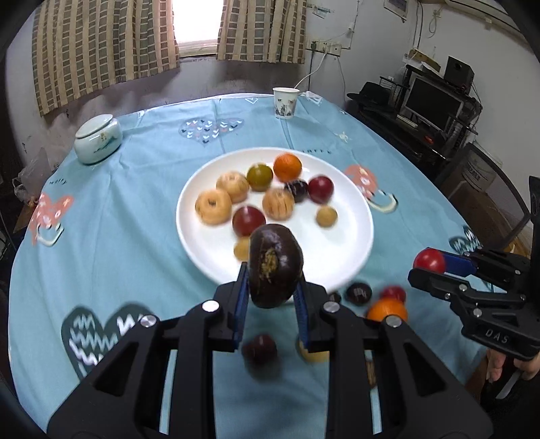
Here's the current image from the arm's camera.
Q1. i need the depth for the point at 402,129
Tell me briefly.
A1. From where the picture was taken, the point at 402,129 is about 874 mm away.

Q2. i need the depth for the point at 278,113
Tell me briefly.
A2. From where the picture was taken, the point at 278,113 is about 522 mm away.

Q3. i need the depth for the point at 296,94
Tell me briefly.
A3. From where the picture was taken, the point at 296,94 is about 483 mm away.

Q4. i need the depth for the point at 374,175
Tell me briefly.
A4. From where the picture was taken, the point at 374,175 is about 375 mm away.

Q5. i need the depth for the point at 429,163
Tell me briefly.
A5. From where the picture was taken, the point at 429,163 is about 836 mm away.

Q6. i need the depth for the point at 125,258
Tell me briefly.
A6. From where the picture was taken, the point at 125,258 is about 214 mm away.

